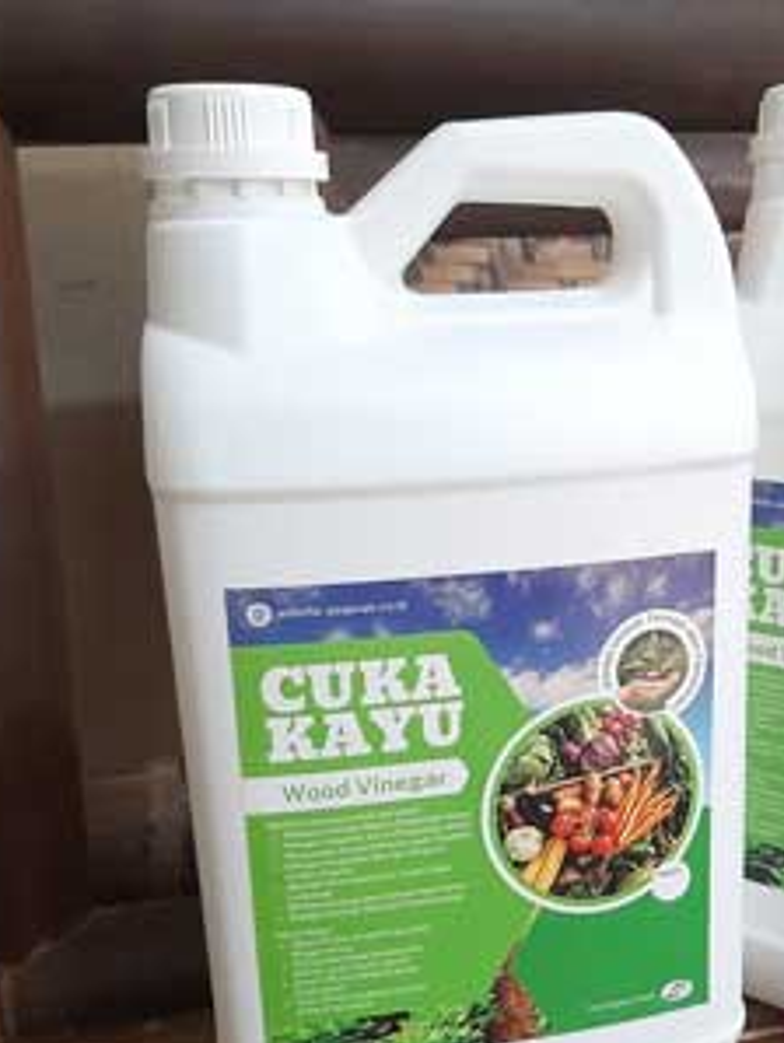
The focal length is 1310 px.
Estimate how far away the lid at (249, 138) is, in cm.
36.5
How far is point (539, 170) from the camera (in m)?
0.367
